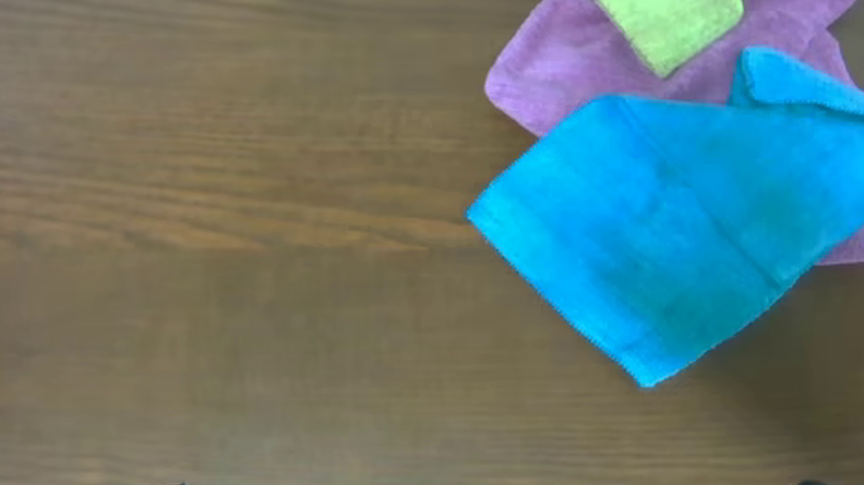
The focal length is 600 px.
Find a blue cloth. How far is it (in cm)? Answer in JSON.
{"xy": [663, 214], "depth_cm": 38.6}
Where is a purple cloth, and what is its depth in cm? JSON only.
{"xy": [569, 61], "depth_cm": 43.2}
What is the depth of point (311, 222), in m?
0.41
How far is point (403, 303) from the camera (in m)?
0.39
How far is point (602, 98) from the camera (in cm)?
39.8
